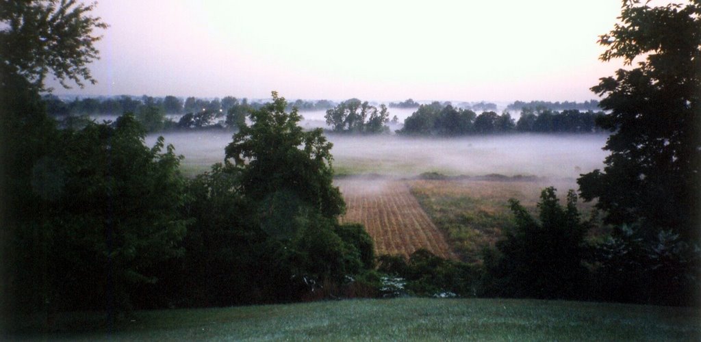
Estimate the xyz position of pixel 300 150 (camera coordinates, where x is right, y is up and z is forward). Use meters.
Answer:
(-2.82, 1.17, 27.33)

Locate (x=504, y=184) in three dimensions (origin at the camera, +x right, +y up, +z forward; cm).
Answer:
(1735, -151, 5503)

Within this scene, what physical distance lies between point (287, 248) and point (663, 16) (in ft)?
60.8

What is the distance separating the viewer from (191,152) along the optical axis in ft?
116

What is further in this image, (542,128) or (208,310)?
(542,128)

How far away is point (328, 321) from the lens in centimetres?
1213

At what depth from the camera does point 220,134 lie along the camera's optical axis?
40312mm

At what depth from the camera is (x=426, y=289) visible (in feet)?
80.0

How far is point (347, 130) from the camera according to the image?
5572 cm

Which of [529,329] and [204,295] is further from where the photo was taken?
[204,295]

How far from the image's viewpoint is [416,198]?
50188mm

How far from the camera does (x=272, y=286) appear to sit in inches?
996

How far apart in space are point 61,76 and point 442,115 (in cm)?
5419

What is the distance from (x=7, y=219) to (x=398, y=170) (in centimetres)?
5274

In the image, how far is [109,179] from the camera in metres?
13.7

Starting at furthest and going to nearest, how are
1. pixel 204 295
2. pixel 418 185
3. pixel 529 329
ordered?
1. pixel 418 185
2. pixel 204 295
3. pixel 529 329

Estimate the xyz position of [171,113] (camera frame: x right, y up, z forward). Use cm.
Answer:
(-1355, 433, 3691)

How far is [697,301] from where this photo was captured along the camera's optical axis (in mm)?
17375

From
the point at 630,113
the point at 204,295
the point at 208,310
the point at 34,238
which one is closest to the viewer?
the point at 34,238

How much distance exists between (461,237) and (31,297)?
29.5 m

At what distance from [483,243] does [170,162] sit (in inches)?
992

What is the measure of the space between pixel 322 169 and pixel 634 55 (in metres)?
16.9
